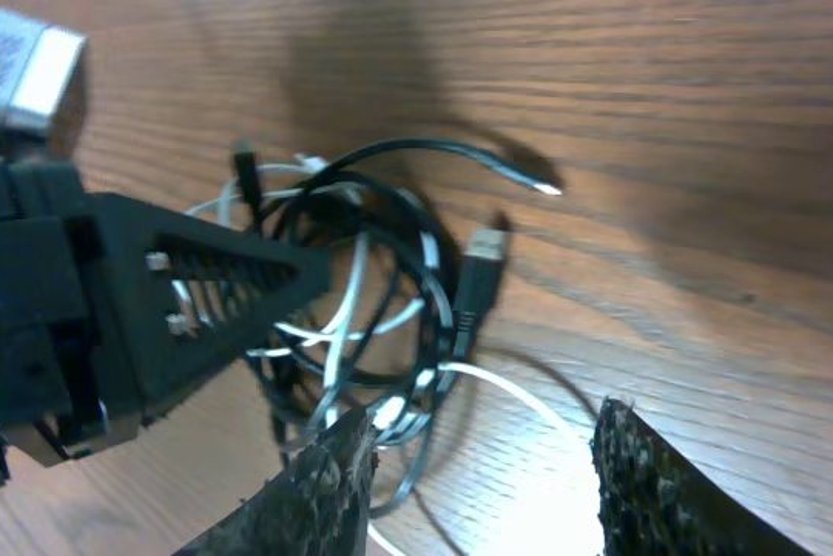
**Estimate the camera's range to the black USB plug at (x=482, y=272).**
19.5cm.

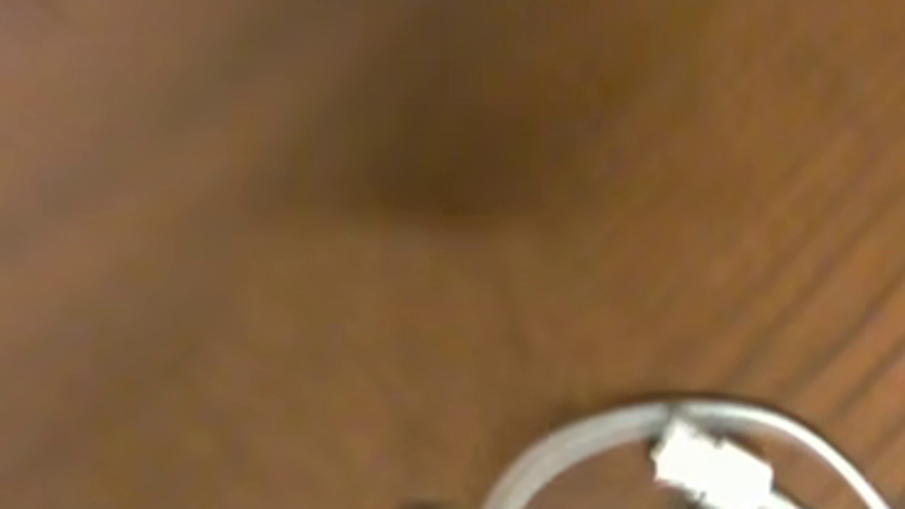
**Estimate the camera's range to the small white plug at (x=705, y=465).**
20.1cm.

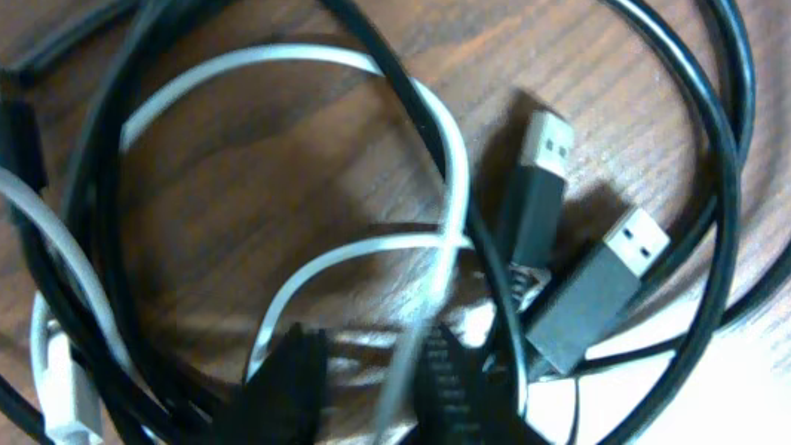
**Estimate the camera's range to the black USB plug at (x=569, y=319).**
10.7cm.

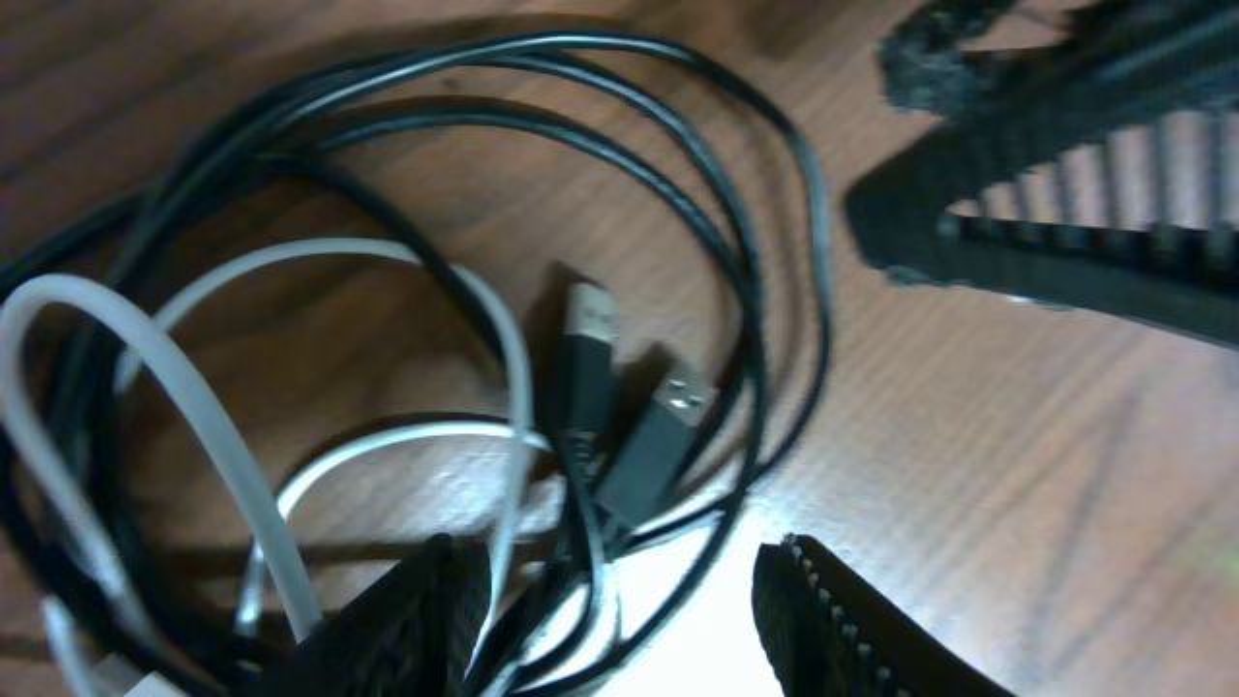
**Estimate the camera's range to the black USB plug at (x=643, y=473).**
14.5cm.

